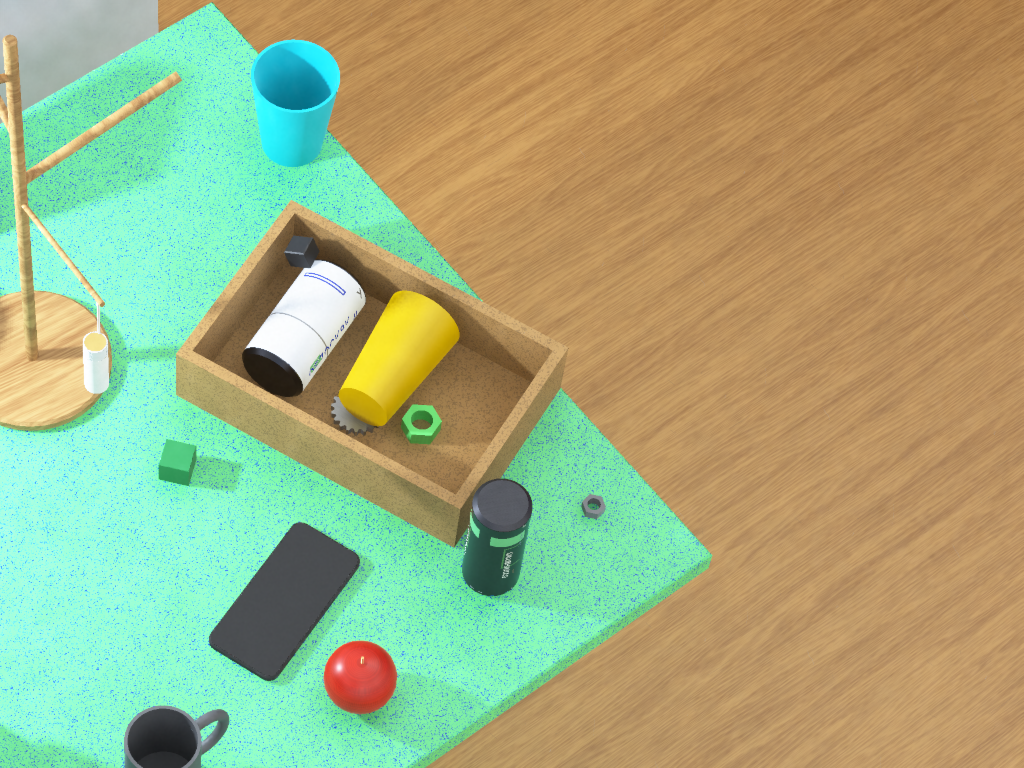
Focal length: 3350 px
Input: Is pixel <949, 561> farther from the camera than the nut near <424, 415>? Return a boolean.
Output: true
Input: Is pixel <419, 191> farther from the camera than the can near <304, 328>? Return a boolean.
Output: true
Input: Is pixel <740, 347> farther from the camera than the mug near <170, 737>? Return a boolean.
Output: true
